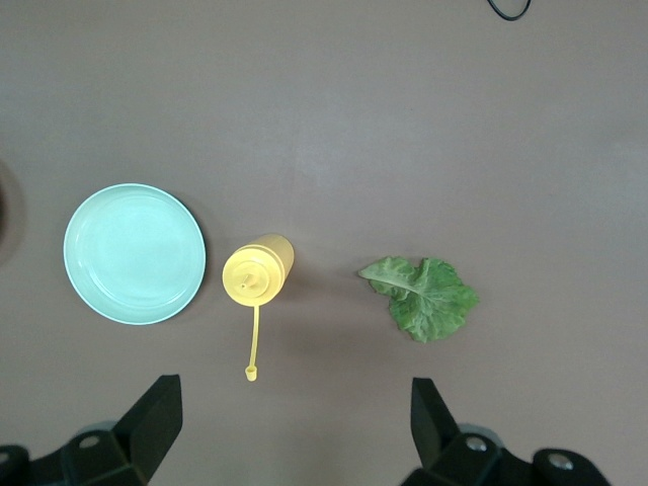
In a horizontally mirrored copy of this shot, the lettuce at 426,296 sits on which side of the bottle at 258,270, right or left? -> left
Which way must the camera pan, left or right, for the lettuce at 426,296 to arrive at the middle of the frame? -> right
